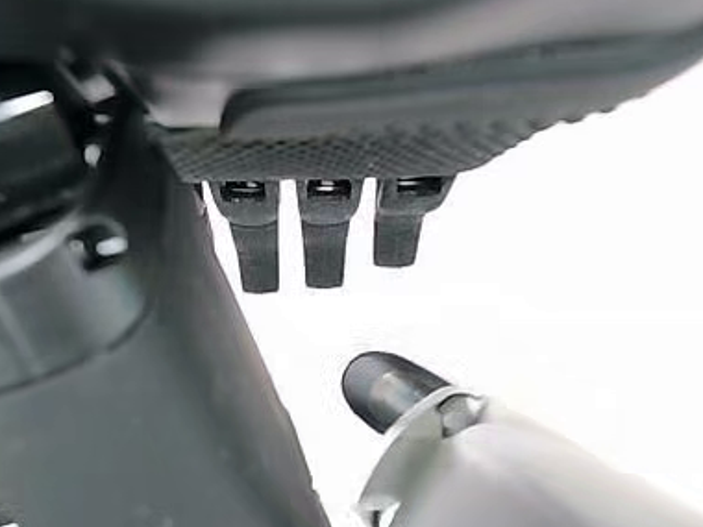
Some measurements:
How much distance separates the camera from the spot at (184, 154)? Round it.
3 inches.
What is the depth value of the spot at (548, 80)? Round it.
3 inches.
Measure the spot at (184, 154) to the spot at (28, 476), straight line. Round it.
2 inches.
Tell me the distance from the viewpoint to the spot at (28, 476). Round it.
2 inches.
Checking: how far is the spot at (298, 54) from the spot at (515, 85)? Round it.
1 inch.
